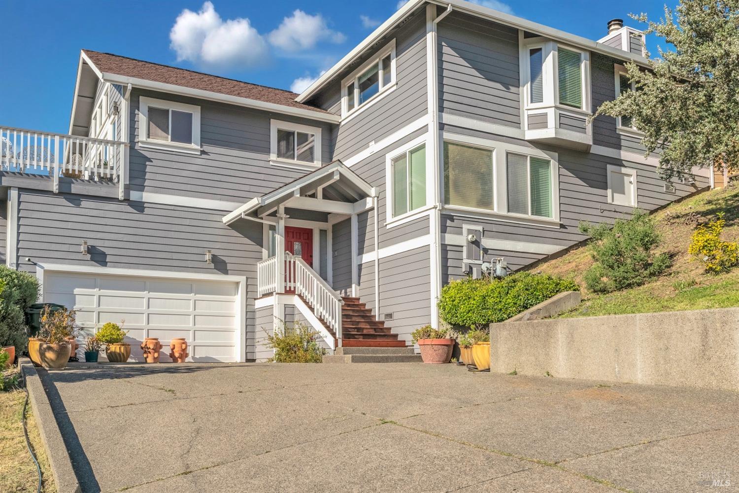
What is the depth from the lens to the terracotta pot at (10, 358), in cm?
1017.2
